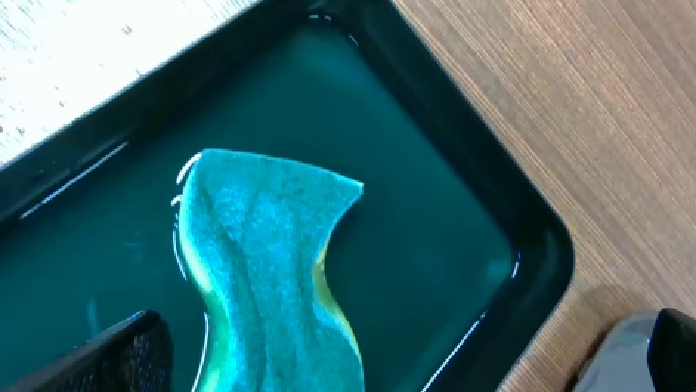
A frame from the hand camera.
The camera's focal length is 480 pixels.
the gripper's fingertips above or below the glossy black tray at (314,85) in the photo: below
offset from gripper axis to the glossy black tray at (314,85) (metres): left: 0.047; up: 0.006
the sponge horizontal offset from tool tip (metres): left: 0.055
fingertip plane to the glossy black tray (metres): 0.155
